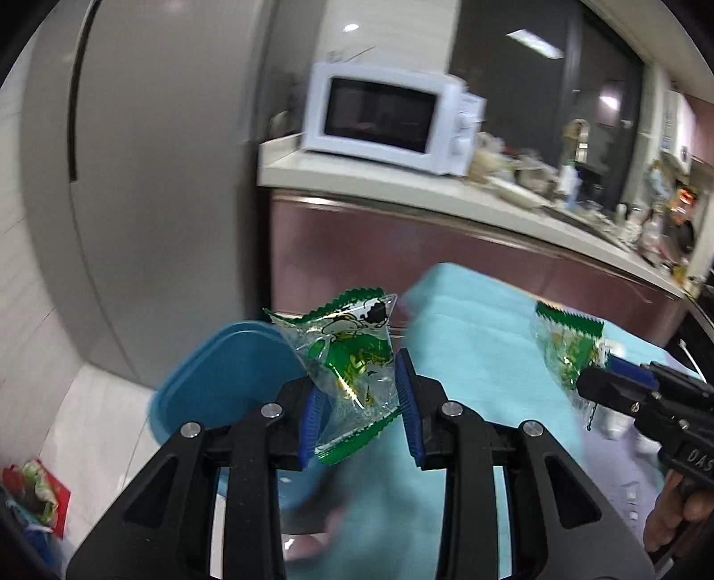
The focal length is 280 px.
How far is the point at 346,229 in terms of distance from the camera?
545 mm

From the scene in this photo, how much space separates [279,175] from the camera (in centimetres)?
48.2

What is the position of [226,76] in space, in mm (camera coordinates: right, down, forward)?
(-217, -346, 309)

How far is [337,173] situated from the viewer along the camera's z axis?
49.0cm

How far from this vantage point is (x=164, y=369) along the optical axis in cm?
73.8

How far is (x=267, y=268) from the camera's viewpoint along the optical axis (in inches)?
24.95

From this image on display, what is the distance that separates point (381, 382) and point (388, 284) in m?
0.50

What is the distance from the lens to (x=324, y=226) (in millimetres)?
542

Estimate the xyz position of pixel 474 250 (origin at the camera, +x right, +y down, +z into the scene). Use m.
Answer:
(0.253, -0.084, 0.564)

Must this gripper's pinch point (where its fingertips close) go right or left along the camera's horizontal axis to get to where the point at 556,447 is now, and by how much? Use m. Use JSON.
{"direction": "right", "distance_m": 0.058}

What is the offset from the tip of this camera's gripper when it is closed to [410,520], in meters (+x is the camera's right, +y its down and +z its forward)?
(0.034, 0.118, 0.001)

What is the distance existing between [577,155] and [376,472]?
3.852 ft

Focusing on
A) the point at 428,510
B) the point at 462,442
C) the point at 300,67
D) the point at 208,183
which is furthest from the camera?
the point at 300,67

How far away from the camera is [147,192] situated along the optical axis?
1.348 feet

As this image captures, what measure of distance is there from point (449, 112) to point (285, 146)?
397mm

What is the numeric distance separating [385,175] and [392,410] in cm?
52.0

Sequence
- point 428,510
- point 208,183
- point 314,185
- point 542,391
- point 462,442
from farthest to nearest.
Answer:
point 314,185
point 208,183
point 542,391
point 428,510
point 462,442

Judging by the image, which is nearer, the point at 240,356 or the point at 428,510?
the point at 428,510

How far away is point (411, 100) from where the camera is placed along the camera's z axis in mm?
539

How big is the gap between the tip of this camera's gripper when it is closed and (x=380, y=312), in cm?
2.7

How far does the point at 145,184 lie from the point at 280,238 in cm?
32.7

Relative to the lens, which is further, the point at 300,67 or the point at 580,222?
the point at 580,222

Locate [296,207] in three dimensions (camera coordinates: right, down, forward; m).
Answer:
(-0.124, -0.161, 0.520)

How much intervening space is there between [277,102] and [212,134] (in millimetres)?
227

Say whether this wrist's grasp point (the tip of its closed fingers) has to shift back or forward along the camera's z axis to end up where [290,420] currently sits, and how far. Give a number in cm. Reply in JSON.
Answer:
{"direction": "back", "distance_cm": 5.2}

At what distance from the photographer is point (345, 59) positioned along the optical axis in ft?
2.11

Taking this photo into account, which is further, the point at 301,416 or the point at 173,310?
the point at 173,310
